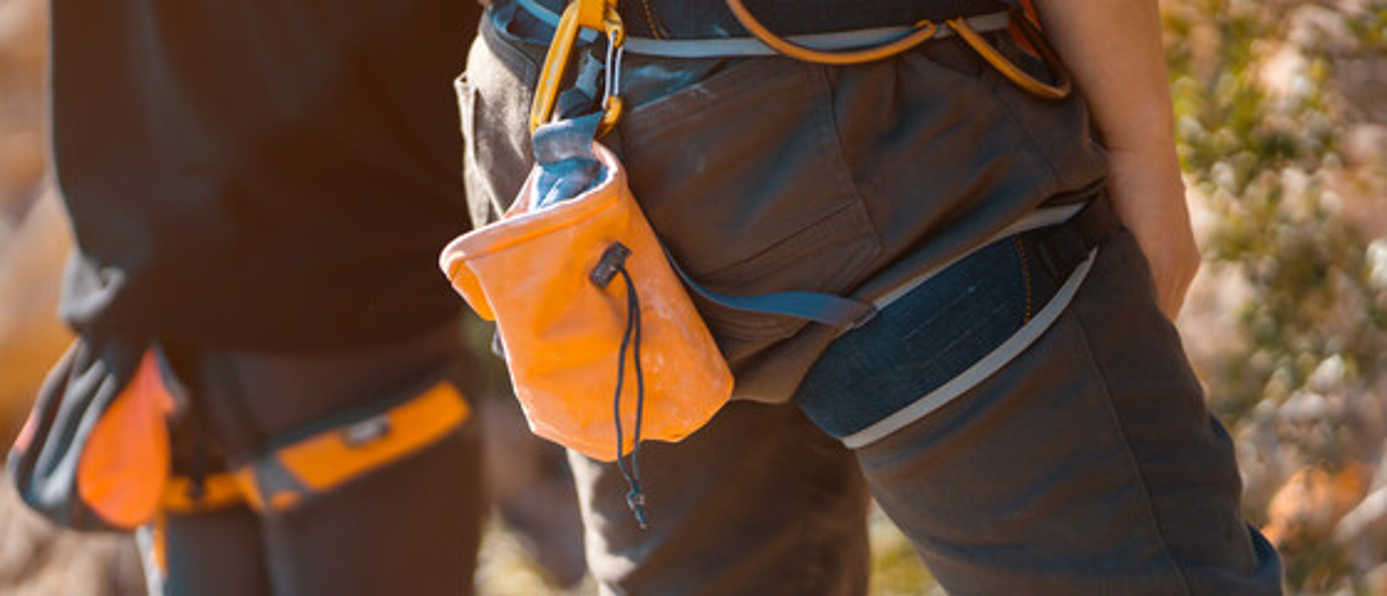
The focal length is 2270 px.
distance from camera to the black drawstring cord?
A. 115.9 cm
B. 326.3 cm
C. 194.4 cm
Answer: A
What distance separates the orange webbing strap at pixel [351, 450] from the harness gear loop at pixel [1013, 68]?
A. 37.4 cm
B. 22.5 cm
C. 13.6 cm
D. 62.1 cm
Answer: D
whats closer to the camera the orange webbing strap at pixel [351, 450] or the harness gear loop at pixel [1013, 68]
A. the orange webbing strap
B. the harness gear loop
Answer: B
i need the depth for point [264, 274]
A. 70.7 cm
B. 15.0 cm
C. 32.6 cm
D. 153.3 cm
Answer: D
